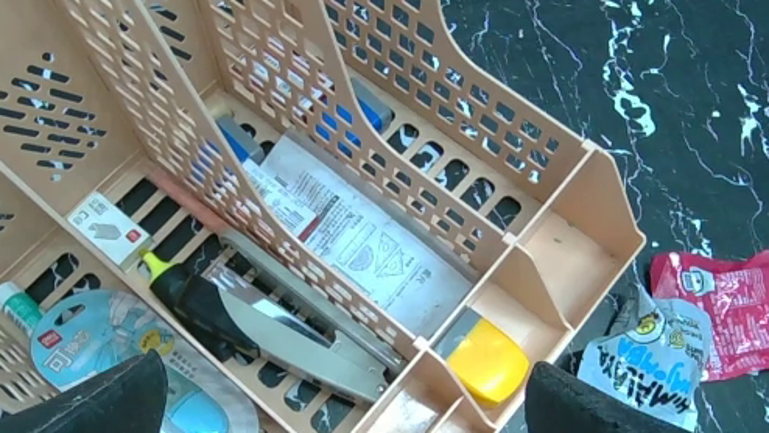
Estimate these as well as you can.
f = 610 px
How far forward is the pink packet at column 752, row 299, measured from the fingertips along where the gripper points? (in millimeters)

185 mm

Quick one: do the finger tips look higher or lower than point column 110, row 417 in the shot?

Higher

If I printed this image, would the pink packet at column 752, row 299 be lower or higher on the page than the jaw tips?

Higher

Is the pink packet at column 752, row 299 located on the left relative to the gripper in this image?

No

